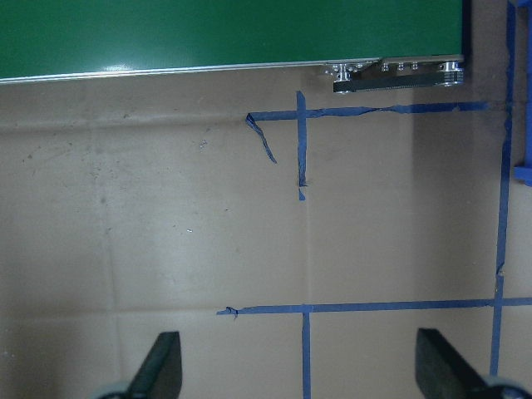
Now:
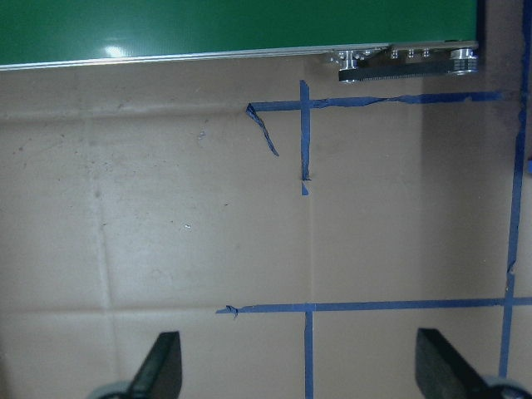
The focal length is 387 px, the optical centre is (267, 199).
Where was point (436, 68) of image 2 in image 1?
[425, 80]
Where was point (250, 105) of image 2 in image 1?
[249, 114]
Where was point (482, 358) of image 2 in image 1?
[474, 357]
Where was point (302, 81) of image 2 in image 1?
[298, 92]
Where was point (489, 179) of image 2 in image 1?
[477, 185]
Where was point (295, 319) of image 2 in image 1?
[293, 320]
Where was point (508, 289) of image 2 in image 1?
[497, 290]
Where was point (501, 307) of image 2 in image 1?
[491, 308]
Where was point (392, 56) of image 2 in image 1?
[383, 68]
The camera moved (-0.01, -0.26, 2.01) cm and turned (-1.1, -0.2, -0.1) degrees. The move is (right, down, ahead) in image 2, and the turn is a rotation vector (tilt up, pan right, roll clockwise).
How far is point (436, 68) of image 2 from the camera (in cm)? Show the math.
Same point in image 1: (425, 80)
Lens distortion: small
Without the rotation = (425, 80) rotated by (1.1, 0.2, 0.1) degrees = (428, 72)
Shift in x = 428 - 436 = -8 px, too small to triangulate
Estimated depth ~ 35.5 cm
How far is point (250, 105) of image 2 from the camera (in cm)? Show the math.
Same point in image 1: (249, 114)
Lens distortion: small
Without the rotation = (249, 114) rotated by (1.1, 0.2, 0.1) degrees = (250, 106)
Shift in y = 106 - 105 = 1 px, too small to triangulate
Estimated depth ~ 43.2 cm
